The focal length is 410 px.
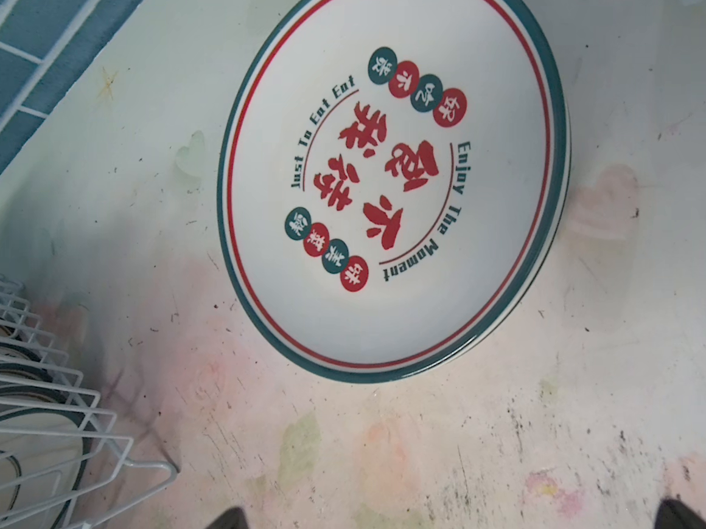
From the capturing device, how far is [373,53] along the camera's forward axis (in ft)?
0.75

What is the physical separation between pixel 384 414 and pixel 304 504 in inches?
3.17

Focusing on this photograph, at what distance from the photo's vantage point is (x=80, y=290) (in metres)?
0.43

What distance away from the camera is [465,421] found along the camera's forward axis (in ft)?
0.67

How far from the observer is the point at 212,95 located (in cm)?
34.6

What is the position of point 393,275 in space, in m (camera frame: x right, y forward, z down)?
(0.024, 0.220, 0.006)

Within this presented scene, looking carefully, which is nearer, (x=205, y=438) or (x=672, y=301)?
(x=672, y=301)

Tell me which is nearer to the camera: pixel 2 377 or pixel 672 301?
pixel 672 301

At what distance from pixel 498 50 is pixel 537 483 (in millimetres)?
192

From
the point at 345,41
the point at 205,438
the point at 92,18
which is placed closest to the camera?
the point at 345,41

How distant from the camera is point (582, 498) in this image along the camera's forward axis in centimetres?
16.7

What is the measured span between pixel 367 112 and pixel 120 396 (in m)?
0.30

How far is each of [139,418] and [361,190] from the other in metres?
0.26

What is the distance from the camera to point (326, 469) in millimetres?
253

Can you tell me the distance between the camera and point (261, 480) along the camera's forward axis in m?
0.28

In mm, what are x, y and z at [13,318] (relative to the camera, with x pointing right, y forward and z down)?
(-286, 438, 46)

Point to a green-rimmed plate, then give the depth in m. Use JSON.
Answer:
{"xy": [393, 168], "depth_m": 0.225}

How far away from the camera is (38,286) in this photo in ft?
1.53
